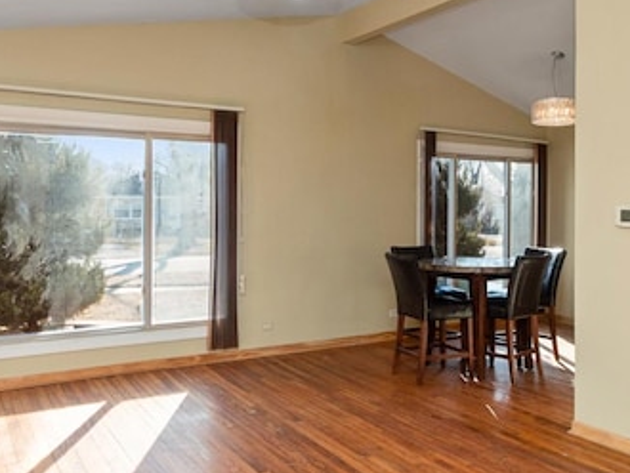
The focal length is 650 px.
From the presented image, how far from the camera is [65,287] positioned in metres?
5.21

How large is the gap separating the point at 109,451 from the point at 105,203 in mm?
2228

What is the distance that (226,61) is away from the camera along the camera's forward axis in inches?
226

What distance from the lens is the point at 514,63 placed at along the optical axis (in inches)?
256

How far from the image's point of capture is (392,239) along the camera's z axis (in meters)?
6.76

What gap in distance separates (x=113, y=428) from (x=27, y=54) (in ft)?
9.29

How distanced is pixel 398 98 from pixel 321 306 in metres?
2.29

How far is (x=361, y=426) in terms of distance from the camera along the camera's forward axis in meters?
4.16

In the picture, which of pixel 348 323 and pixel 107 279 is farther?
pixel 348 323

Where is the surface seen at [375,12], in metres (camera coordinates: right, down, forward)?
(0.53, -2.00, 5.74)

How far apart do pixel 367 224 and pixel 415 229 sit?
0.61 m

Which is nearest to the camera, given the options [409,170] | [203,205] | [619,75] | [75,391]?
[619,75]

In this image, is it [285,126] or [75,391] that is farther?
[285,126]

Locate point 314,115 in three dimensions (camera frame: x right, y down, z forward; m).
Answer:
(-0.01, -1.17, 6.23)

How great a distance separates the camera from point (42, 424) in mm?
4212

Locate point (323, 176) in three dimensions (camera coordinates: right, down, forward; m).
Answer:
(0.08, -0.59, 6.31)

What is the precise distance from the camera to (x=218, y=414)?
14.3 feet

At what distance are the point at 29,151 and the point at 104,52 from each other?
981mm

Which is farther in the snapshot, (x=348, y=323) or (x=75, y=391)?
(x=348, y=323)

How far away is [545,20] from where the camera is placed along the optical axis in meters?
5.53

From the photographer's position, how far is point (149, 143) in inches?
215

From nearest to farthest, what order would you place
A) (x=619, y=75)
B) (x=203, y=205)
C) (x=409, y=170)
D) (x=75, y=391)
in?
(x=619, y=75) < (x=75, y=391) < (x=203, y=205) < (x=409, y=170)

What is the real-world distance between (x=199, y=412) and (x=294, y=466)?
1.10 m
